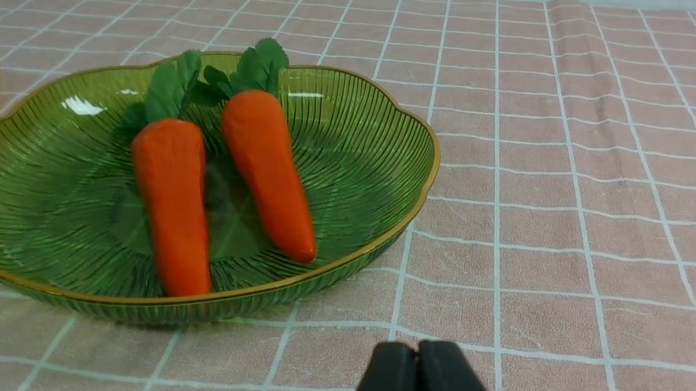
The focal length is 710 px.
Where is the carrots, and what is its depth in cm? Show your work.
Pixel: (173, 202)
Edges: (135, 176), (204, 173)
Apparent size = √((204 - 135)² + (176 - 173)²) = 69 px
Actual size ≈ 3.5 cm
Distance = focal length · actual size / apparent size = 710 · 3.5 / 69 = 36.0 cm
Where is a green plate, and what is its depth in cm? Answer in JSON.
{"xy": [30, 190], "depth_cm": 39.1}
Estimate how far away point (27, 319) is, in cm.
33.2
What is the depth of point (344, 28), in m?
0.64
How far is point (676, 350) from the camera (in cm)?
33.4
